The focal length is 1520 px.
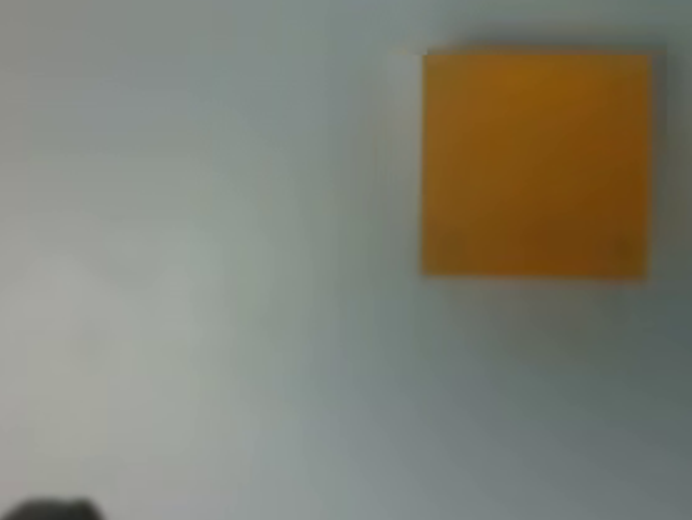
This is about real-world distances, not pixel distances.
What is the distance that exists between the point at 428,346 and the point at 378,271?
0.058ft

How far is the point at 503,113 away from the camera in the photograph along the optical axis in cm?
26.3

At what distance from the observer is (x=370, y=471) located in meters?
0.302

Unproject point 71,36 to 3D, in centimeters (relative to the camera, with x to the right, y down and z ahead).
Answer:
(-5.3, -4.4, 30.3)

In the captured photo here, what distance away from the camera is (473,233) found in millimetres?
263

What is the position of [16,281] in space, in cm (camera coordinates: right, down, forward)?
(-6.3, 0.4, 30.5)

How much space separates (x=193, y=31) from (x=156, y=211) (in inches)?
1.42

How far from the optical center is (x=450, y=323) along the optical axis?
0.301 metres

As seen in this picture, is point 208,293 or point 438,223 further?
point 208,293

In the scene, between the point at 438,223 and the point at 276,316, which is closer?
the point at 438,223

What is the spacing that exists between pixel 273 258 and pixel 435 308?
0.109ft

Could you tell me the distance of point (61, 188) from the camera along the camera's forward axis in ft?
0.997

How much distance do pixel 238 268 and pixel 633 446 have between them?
0.280 feet

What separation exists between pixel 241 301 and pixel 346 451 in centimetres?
3.6

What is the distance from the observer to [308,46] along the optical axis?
0.301 metres

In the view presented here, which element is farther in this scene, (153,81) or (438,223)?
(153,81)

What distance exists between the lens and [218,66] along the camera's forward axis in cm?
30.2

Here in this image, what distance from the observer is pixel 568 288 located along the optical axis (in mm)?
300

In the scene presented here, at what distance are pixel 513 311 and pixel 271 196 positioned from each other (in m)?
0.053

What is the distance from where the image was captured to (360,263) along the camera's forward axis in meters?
0.302

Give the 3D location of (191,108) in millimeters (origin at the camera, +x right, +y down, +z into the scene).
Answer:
(-30, -30, 302)
